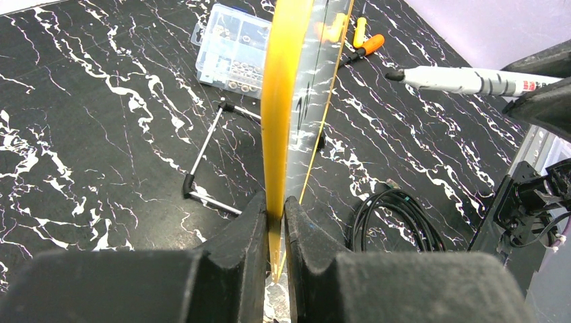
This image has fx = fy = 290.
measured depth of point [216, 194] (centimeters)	38.2
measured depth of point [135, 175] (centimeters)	35.8
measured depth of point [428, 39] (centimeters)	70.5
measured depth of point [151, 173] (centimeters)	36.6
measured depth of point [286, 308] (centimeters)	35.5
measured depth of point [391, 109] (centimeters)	55.9
